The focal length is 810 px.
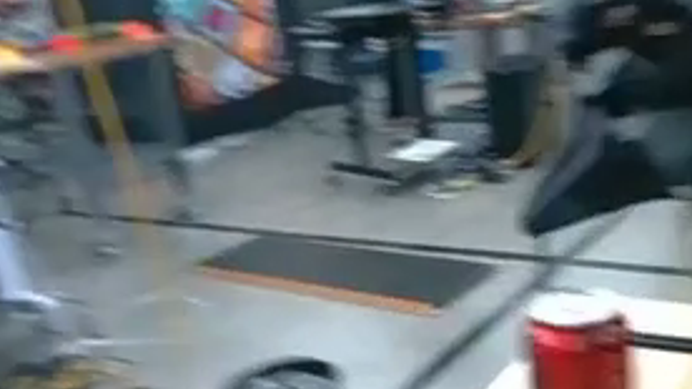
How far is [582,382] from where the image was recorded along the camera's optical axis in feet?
1.47

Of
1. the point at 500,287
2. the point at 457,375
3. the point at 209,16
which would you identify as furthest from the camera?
the point at 209,16

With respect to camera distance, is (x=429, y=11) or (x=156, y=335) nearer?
(x=156, y=335)

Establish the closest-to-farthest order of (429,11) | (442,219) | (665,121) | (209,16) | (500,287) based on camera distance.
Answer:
(665,121) → (500,287) → (442,219) → (429,11) → (209,16)

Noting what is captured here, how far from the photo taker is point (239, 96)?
5.77 metres

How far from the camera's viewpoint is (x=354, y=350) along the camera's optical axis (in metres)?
2.79

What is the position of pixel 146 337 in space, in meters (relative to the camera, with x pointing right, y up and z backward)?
(-0.744, -0.552, -3.207)

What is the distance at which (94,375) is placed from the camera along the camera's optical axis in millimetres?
2939

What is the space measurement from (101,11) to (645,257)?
3.34 meters

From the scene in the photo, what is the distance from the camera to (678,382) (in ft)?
1.92

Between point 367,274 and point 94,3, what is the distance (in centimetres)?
246.8

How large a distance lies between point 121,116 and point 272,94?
1489 mm

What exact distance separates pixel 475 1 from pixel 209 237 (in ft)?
6.96

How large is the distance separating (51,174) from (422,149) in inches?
77.88

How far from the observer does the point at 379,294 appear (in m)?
3.22

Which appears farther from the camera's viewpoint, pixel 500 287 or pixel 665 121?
pixel 500 287

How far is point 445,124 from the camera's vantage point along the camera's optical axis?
500.8cm

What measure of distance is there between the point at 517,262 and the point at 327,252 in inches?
36.98

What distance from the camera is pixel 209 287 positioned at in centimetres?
363.6

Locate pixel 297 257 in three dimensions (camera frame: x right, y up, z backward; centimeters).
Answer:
(-21.1, -29.5, -380.0)

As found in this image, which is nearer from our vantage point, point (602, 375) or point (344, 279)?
point (602, 375)

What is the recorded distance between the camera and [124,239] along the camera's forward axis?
14.816 feet

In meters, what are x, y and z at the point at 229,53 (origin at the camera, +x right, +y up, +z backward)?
(-0.734, 0.903, -5.694)
